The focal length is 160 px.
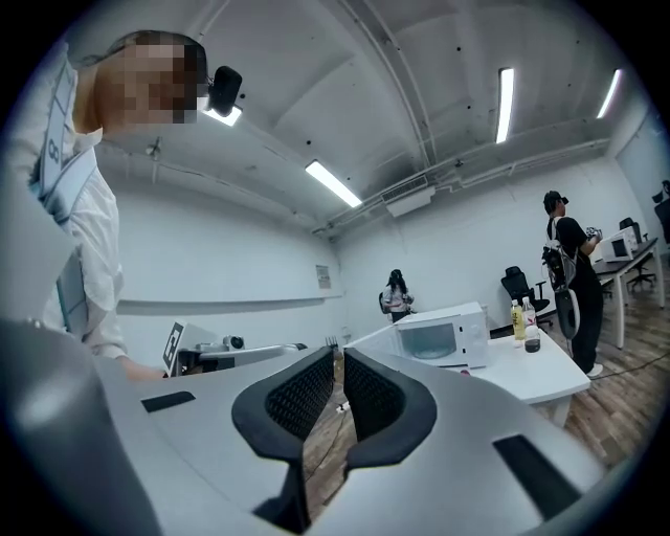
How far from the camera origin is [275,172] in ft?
6.882

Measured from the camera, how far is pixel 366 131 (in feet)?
5.941

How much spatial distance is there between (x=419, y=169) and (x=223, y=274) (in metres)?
3.786

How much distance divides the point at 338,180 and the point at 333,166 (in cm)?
59.5

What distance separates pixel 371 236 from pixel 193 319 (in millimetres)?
3593

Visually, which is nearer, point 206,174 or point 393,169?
point 206,174

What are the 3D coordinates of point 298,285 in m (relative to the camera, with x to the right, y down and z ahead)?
(-0.681, 0.290, 2.864)

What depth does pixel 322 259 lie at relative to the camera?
3.611 m

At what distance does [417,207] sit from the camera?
293.2 cm

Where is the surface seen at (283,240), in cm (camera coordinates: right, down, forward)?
(-97.9, -54.5, 283.8)

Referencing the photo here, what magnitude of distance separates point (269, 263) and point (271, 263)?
38 millimetres

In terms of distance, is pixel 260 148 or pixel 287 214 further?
pixel 287 214

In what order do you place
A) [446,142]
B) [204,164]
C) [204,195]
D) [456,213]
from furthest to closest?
[456,213]
[446,142]
[204,195]
[204,164]

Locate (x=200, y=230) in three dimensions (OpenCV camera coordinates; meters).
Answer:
(-1.815, -0.520, 1.716)

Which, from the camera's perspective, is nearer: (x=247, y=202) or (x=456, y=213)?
(x=247, y=202)

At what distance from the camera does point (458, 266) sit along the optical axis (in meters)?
2.576

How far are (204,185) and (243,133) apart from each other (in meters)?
0.929

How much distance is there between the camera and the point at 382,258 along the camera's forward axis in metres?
3.424

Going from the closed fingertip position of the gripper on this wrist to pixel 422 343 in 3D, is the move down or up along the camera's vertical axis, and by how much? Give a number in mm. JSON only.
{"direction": "down", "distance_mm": 419}

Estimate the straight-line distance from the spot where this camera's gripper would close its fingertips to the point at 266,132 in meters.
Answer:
2.247

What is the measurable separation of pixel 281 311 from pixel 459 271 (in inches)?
129.54

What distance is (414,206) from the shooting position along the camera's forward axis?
2.871m

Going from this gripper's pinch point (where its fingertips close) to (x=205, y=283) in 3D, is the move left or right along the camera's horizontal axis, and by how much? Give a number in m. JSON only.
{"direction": "left", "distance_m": 1.610}

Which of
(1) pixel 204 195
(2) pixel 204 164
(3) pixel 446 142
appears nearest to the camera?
(2) pixel 204 164

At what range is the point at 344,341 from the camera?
3463 mm

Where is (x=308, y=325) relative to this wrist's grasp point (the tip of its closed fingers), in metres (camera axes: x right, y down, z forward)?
(-0.504, 0.976, 2.717)

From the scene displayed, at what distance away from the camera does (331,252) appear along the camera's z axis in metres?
3.945
